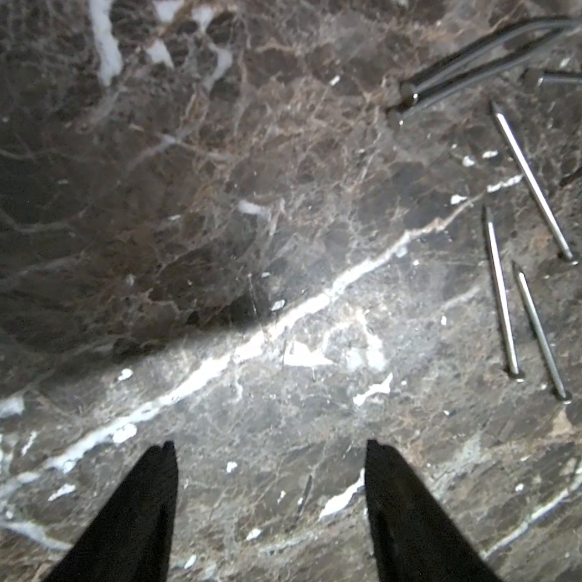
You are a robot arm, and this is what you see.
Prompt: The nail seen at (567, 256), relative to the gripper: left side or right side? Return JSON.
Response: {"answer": "right"}

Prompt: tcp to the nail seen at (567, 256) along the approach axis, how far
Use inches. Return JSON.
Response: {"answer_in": 2.9}

